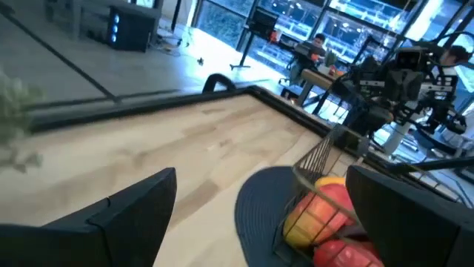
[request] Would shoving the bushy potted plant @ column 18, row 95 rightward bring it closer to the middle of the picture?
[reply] yes
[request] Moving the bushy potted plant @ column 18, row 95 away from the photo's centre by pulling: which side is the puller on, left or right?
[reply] left
